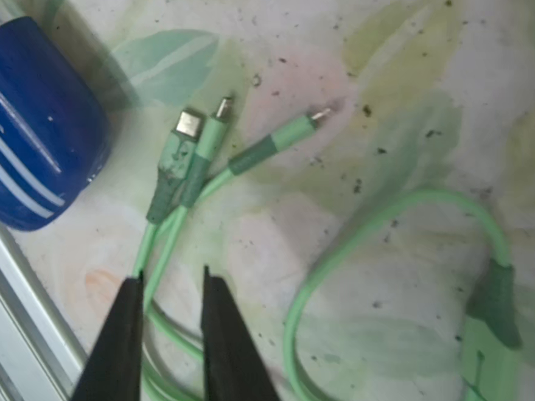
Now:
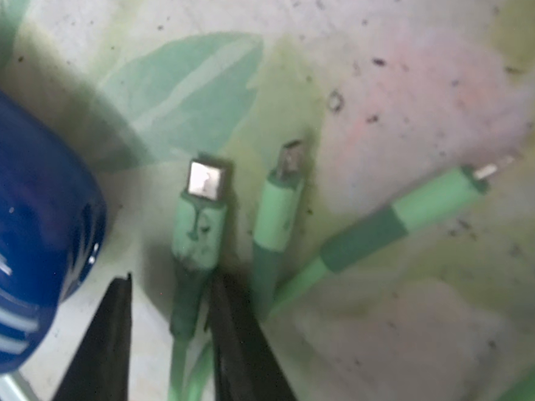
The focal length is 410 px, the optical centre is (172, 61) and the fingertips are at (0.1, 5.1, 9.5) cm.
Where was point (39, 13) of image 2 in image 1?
out of view
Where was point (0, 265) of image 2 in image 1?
[49, 159]
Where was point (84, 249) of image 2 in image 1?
[97, 157]
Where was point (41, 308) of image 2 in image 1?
[67, 192]
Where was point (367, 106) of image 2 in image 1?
[273, 85]
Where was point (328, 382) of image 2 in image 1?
[233, 254]
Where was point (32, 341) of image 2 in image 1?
[56, 212]
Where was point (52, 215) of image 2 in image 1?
[80, 132]
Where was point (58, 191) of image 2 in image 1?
[84, 117]
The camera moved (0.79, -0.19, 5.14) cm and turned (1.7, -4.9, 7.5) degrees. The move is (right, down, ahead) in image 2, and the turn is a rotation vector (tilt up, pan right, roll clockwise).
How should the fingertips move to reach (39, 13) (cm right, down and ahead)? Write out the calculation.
In image 1: out of view, so can't triangulate
Estimated depth ≈ 9.7 cm
Right of the camera = (x - centre x) · depth / focal length = (39 - 172) · 9.7 / 410 = -3.1 cm
Down from the camera = (y - centre y) · depth / focal length = (13 - 61) · 9.7 / 410 = -1.1 cm
Offset = (right, down, depth) - fingertips = (-3.1, -1.1, 9.7) - (0.1, 5.1, 9.5) = (-3.2, -6.2, 0.2) cm
If I closed now, would that point be between the fingertips? no
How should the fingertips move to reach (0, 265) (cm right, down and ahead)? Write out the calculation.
In image 1: (49, 159)
Lens distortion: small
Without the rotation = (49, 159) rotated by (-1.7, 4.9, -7.5) degrees = (100, 183)
Shift in x = 100 - 0 = 100 px
Pixels from centre = 100 - 172 = -72 px
Depth = (focal length · move right - pixels from centre · move ahead) / shift = (410 · 0.79 - (-72) · 5.14) / 100 = (323.9 - (-370.08)) / 100 = 693.98 / 100 = 6.9 cm
Right of the camera ≈ -2.9 cm
Down from the camera ≈ 3.2 cm
Offset = (right, down, depth) - fingertips = (-2.9, 3.2, 6.9) - (0.1, 5.1, 9.5) = (-3.0, -1.9, -2.6) cm
If I closed now, would that point be between the fingertips? no
